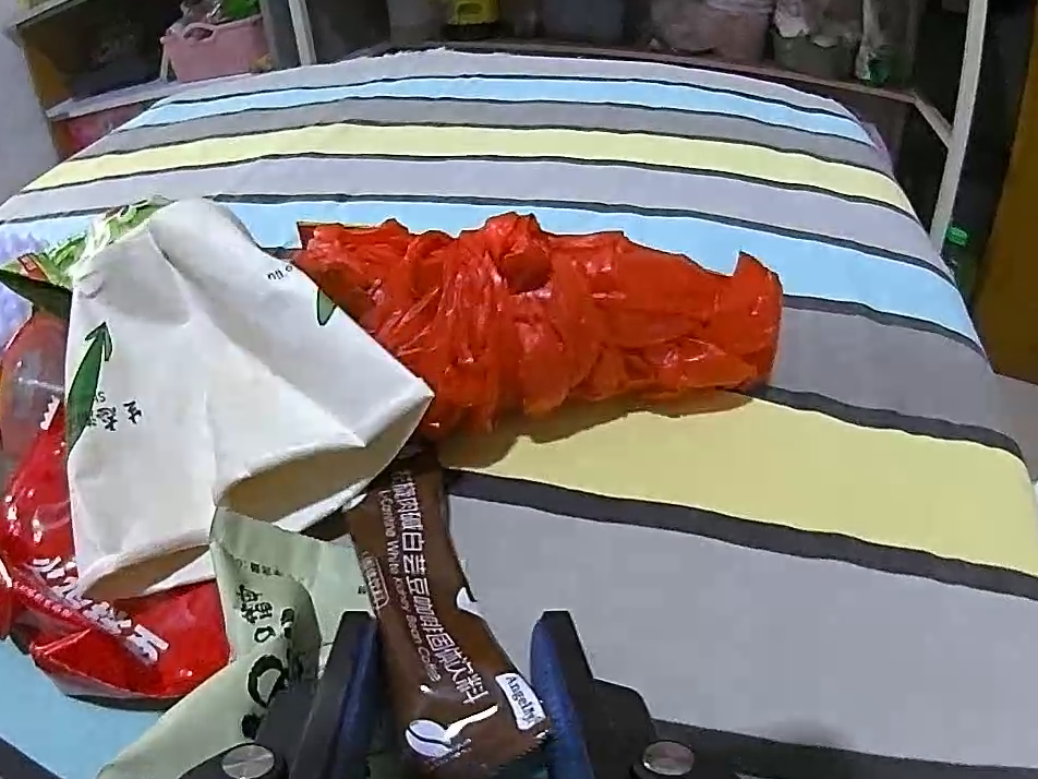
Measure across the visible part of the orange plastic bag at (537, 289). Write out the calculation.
True size ~ 4.7 cm
Opposite edges: (534, 217), (543, 416)
Apparent size = sqrt((543 - 534)**2 + (416 - 217)**2) = 199 px
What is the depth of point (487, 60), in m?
0.421
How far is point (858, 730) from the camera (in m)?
0.103
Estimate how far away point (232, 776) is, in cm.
7.2
